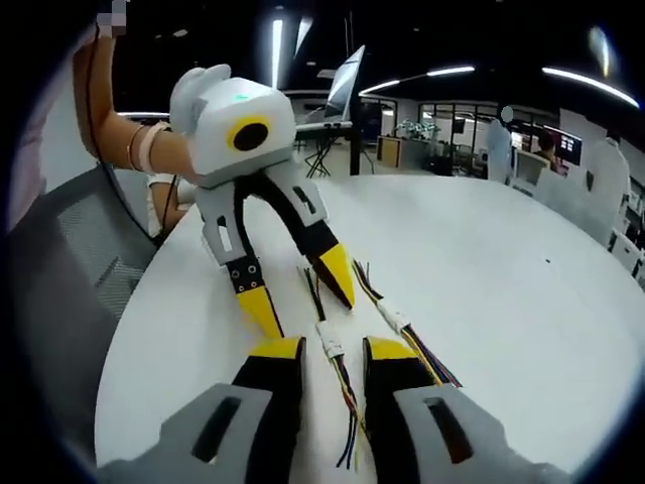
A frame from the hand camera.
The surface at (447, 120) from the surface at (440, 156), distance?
About 1.50 m, straight-line.
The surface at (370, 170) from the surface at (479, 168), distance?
About 2.51 m, straight-line.
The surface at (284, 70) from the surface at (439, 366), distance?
About 5.53 m, straight-line.
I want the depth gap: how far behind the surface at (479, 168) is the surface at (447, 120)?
That's about 0.85 m.
